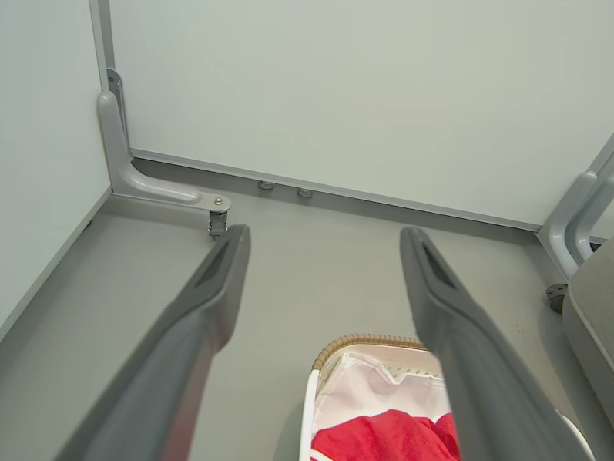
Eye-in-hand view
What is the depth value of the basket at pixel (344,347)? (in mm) about 446mm
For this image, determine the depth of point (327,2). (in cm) about 58.0cm
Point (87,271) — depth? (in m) about 0.630m
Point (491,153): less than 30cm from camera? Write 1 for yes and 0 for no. 0
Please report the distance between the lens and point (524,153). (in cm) about 74.1cm
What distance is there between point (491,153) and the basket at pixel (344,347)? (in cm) about 53.3cm
